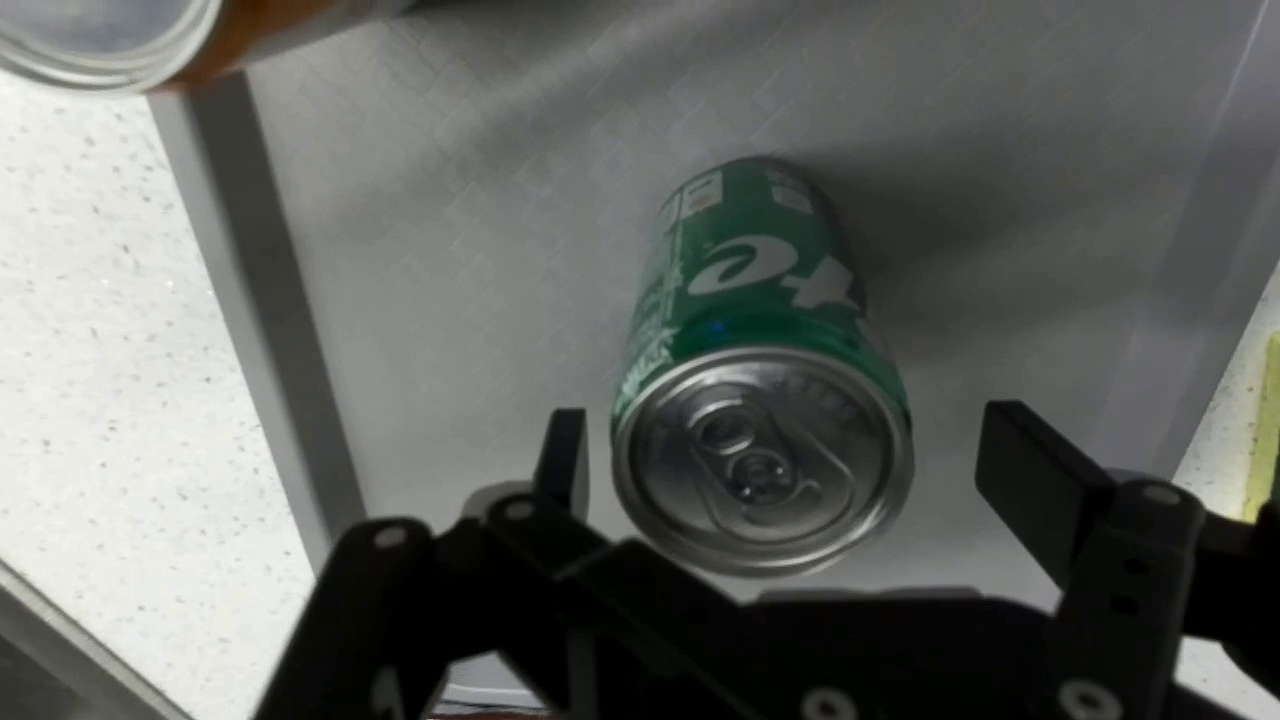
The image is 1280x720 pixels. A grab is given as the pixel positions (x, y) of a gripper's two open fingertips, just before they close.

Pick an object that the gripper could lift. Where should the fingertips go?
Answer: [[572, 396], [939, 361]]

